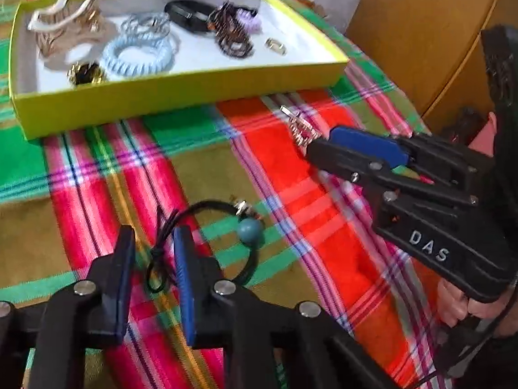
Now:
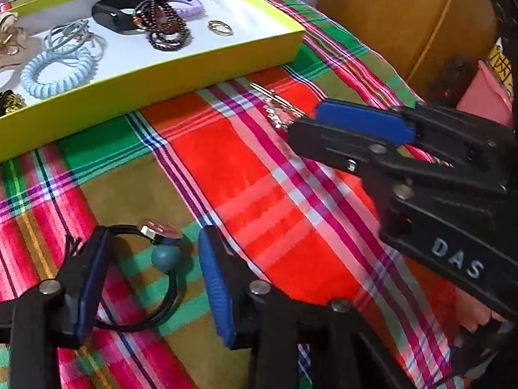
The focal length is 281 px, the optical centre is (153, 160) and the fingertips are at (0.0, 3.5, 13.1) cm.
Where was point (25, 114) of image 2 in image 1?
[113, 87]
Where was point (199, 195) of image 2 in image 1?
[266, 180]
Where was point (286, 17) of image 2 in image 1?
[333, 48]
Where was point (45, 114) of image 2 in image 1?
[130, 91]
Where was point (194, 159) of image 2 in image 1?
[262, 151]
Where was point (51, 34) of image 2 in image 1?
[130, 21]
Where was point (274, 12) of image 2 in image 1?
[324, 41]
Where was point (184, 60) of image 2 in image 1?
[252, 69]
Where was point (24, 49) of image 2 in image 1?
[103, 28]
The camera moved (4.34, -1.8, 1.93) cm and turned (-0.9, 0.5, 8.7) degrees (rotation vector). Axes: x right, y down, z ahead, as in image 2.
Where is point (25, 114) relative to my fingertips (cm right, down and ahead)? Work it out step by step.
Match in image 1: (113, 87)
Lens distortion: too large to triangulate
Depth by eye ≈ 13.0 cm
Right of the camera ≈ -6.4 cm
Down from the camera ≈ -2.3 cm
From the fingertips = (right, down, depth) - fingertips = (-6.4, -2.3, 13.0) - (0.0, 3.5, 13.1) = (-6.4, -5.8, -0.1) cm
Would the fingertips close on that exact spot? no
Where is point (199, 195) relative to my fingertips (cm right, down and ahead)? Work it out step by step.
Match in image 1: (266, 180)
Lens distortion: too large to triangulate
Depth by eye ≈ 13.9 cm
Right of the camera = (x - centre x) * depth / focal length = (199 - 153) * 13.9 / 281 = 2.3 cm
Down from the camera = (y - centre y) * depth / focal length = (195 - 160) * 13.9 / 281 = 1.7 cm
From the fingertips = (right, down, depth) - fingertips = (2.3, 1.7, 13.9) - (0.0, 3.5, 13.1) = (2.3, -1.8, 0.8) cm
Would the fingertips close on that exact spot? maybe
